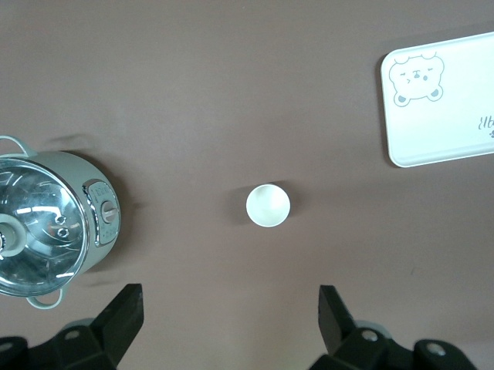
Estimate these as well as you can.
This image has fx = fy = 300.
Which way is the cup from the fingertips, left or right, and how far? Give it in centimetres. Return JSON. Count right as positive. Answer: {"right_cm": 4.3}
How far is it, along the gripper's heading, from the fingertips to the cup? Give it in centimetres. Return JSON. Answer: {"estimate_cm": 36.6}
